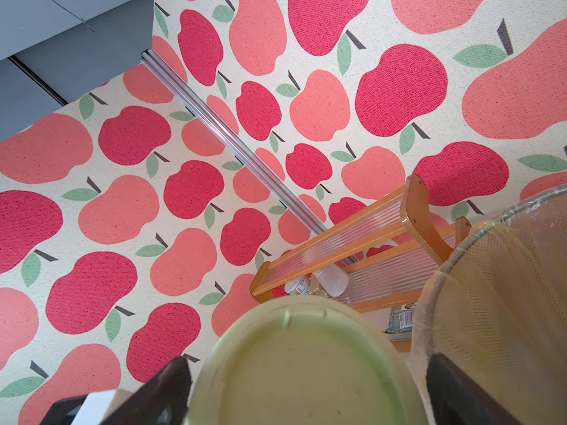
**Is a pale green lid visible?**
yep

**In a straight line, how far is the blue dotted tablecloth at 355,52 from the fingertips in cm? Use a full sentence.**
I don't see a blue dotted tablecloth.

